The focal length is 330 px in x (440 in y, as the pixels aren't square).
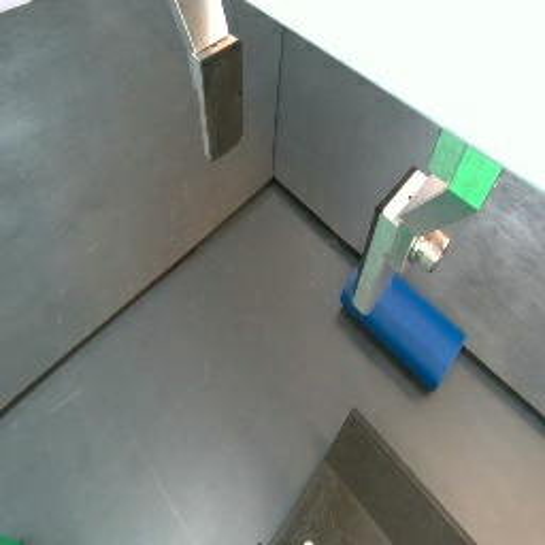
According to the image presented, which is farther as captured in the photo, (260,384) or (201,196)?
(201,196)

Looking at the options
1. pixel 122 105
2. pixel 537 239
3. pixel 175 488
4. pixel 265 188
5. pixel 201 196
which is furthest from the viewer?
pixel 265 188

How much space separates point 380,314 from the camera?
0.972 feet

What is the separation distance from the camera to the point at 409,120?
13.06 inches

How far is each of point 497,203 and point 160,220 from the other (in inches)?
12.46

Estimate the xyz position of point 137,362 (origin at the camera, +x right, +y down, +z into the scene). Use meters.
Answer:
(-0.118, 0.061, 0.305)

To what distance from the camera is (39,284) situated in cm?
28.7

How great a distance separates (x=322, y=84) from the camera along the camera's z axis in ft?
1.244

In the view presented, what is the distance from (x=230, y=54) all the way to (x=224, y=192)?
22.3 centimetres

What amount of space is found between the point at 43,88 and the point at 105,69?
0.053 m

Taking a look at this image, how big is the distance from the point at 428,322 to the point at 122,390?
271 mm

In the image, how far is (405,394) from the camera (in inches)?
11.54

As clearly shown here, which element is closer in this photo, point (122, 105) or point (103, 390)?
point (103, 390)

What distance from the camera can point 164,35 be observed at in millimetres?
334

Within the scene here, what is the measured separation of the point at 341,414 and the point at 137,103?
289 millimetres

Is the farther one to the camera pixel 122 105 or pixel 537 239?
pixel 122 105

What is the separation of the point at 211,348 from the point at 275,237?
0.121 metres

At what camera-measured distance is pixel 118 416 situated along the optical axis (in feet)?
0.928

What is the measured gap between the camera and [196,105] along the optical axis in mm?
354

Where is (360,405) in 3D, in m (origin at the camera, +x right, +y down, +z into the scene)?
(0.082, 0.085, 0.288)

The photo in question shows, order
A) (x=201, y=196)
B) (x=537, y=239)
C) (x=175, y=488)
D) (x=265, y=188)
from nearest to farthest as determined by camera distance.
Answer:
(x=175, y=488), (x=537, y=239), (x=201, y=196), (x=265, y=188)

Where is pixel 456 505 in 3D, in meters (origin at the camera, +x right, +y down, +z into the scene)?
(0.146, 0.133, 0.253)

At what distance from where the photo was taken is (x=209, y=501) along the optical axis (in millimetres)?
253
